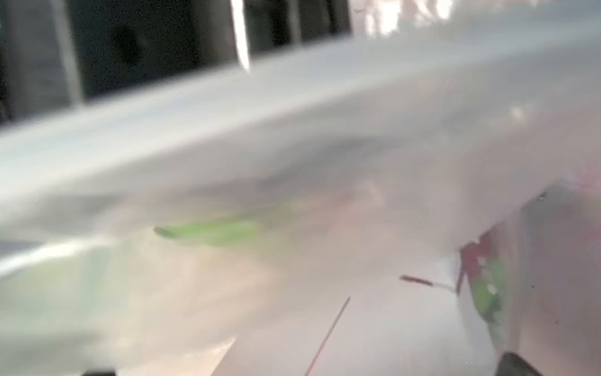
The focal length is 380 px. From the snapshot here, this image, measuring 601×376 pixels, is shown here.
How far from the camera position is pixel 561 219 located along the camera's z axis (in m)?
0.263

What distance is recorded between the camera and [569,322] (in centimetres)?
24.3

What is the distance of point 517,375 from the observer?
88 millimetres

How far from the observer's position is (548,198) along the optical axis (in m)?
0.269

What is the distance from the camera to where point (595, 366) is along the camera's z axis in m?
0.234

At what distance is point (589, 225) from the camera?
258 millimetres
